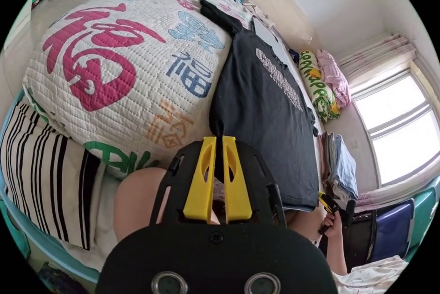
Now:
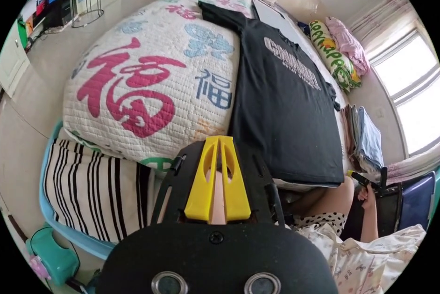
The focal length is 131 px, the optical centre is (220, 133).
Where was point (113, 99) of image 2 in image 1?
[71, 53]
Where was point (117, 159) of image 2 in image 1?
[64, 138]
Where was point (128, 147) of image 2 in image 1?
[72, 120]
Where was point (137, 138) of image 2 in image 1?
[83, 111]
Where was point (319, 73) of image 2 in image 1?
[302, 97]
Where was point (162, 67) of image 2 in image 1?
[137, 33]
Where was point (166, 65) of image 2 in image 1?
[143, 33]
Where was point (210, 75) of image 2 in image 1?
[191, 59]
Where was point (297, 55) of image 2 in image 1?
[285, 74]
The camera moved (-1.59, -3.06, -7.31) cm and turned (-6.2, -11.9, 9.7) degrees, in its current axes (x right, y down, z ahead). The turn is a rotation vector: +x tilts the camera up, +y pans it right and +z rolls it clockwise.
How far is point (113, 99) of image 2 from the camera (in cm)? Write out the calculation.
Same point in image 1: (71, 53)
Lens distortion: too large to triangulate
Depth by eye: about 20.2 cm
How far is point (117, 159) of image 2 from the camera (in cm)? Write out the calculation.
Same point in image 1: (64, 138)
Lens distortion: too large to triangulate
Depth by eye: about 33.6 cm
